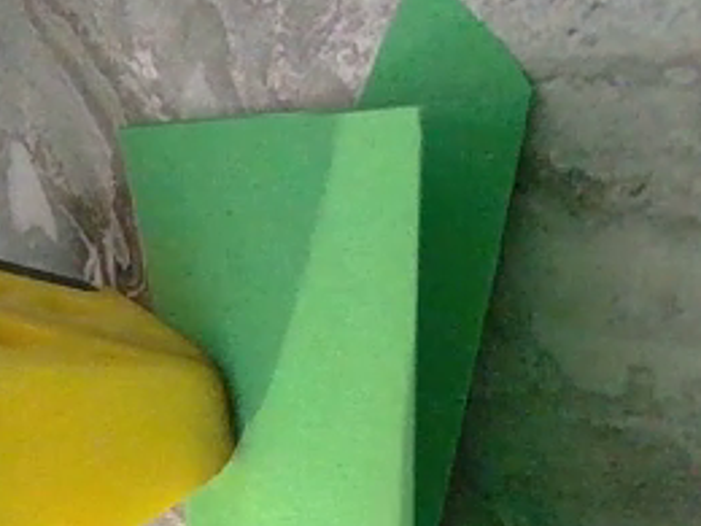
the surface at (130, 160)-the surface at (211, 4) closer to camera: surface at (211, 4)
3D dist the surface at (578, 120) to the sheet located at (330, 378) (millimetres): 43
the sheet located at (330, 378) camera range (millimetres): 117
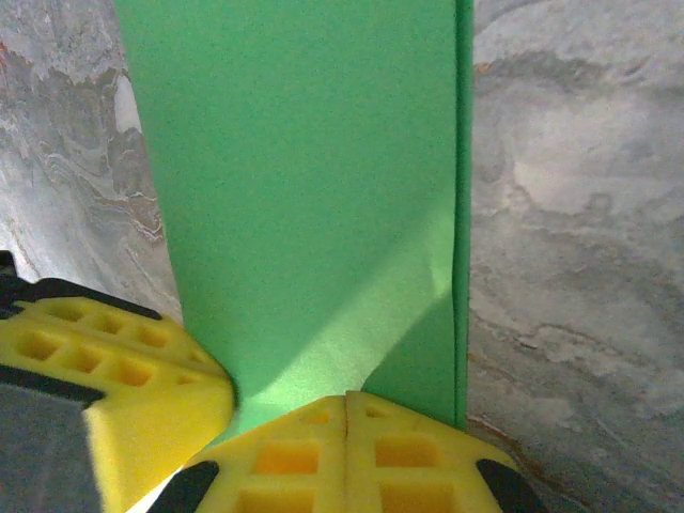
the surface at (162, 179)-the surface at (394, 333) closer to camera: surface at (394, 333)
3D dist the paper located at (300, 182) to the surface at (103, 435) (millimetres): 75
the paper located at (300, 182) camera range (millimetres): 87
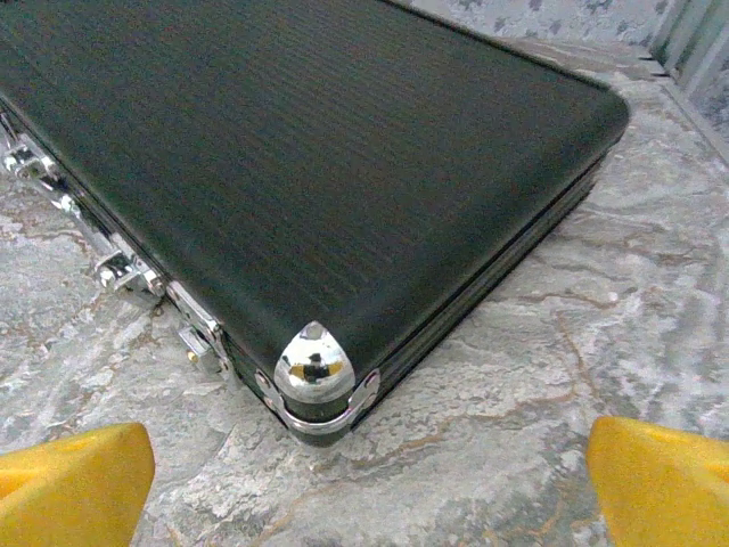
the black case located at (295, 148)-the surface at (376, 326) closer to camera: surface at (376, 326)
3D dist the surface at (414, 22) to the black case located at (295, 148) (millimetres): 125
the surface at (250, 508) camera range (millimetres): 151
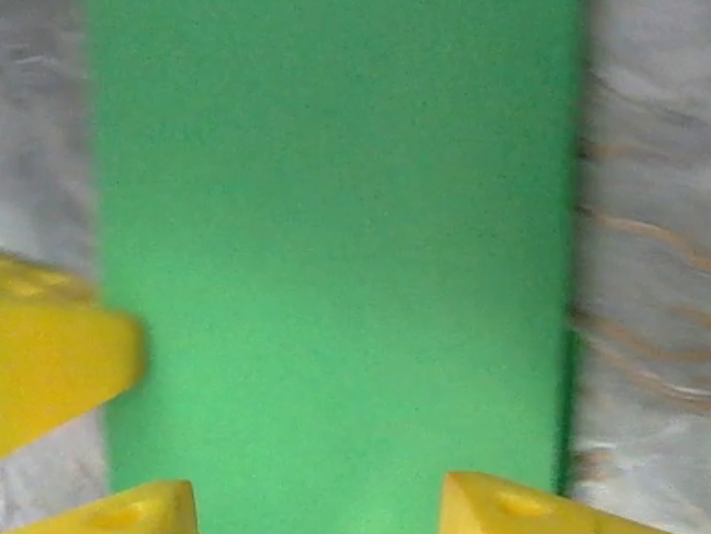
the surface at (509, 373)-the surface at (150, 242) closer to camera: surface at (509, 373)
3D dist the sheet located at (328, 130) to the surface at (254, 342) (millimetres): 46
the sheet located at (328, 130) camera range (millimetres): 139
